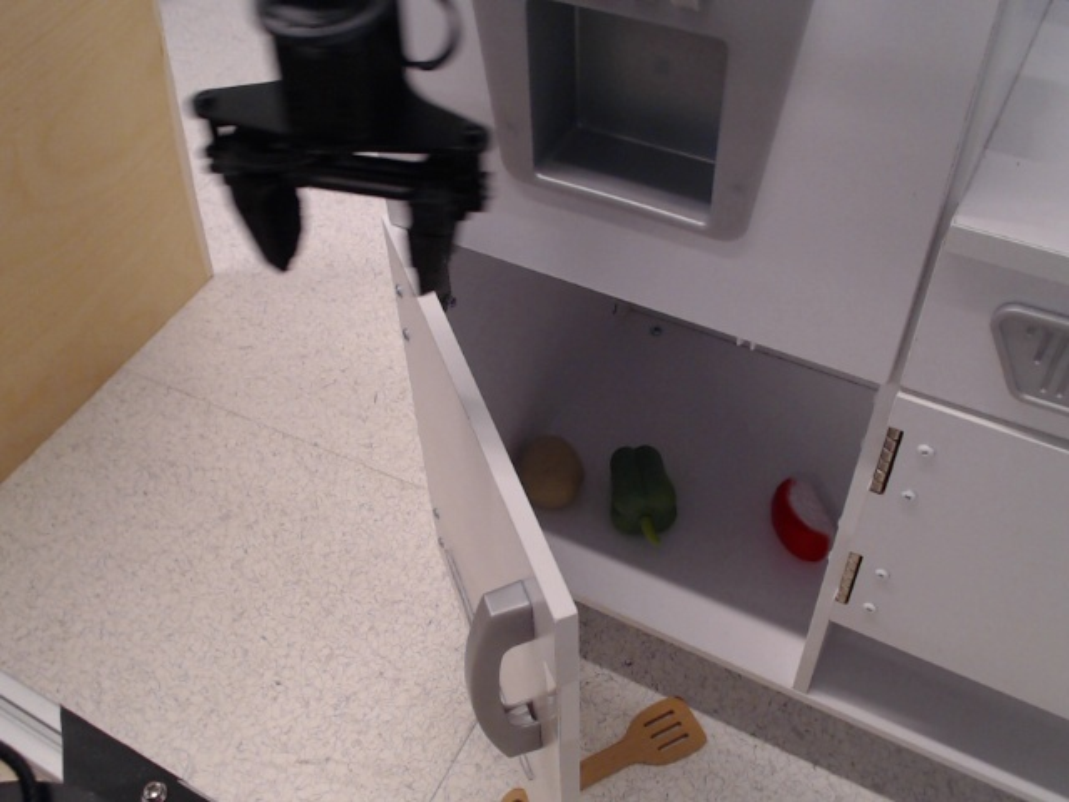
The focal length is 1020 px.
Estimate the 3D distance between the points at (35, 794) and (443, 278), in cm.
21.0
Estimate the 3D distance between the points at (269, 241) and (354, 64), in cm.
9.0
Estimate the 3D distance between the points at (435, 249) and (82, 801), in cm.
20.4
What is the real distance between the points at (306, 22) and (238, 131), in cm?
7.0
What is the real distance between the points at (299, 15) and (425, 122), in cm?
5.7
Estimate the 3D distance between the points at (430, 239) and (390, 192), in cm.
2.2
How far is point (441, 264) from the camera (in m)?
0.369
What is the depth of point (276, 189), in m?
0.368
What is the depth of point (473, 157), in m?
0.341
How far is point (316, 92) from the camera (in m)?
0.321
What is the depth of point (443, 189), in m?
0.343
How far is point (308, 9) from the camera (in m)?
0.298
